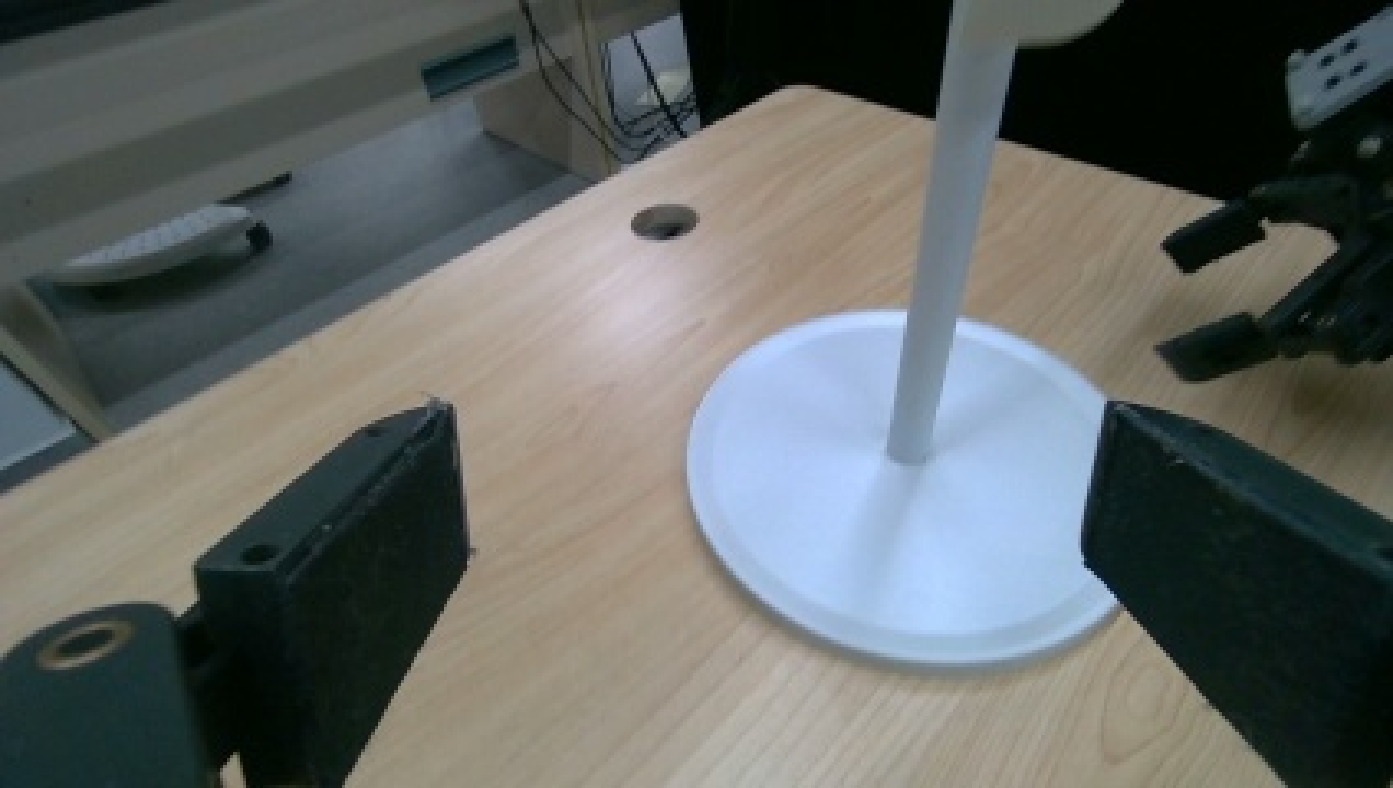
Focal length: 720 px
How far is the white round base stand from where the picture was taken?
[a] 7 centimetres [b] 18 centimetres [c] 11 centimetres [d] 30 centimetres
d

